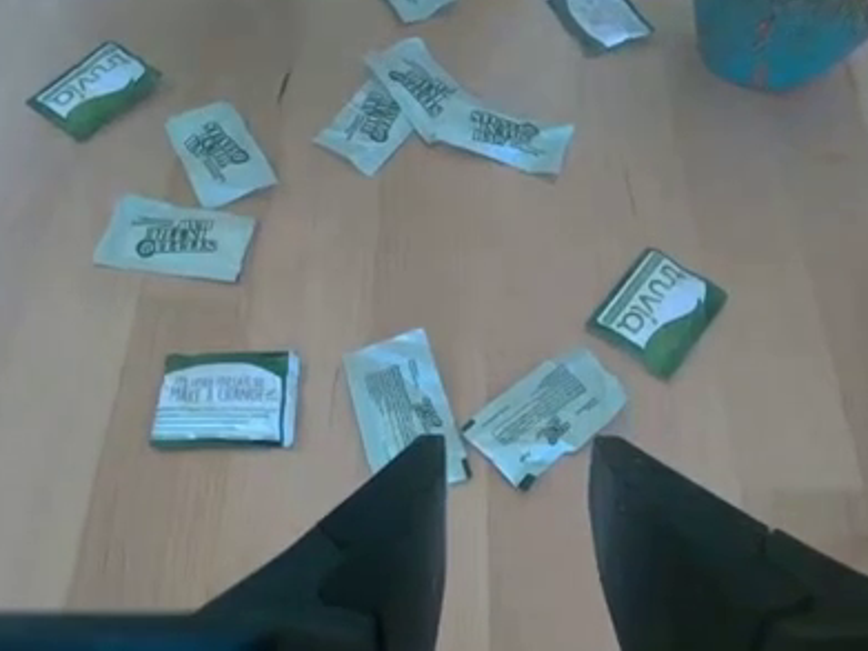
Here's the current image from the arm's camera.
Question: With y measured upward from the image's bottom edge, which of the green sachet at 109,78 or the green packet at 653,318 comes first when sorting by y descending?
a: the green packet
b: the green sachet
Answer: b

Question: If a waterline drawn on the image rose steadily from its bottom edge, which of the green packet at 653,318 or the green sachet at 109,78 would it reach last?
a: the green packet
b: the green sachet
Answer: b

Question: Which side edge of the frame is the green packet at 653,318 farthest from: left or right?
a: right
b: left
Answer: b

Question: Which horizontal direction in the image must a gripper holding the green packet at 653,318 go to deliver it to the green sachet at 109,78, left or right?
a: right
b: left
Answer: b

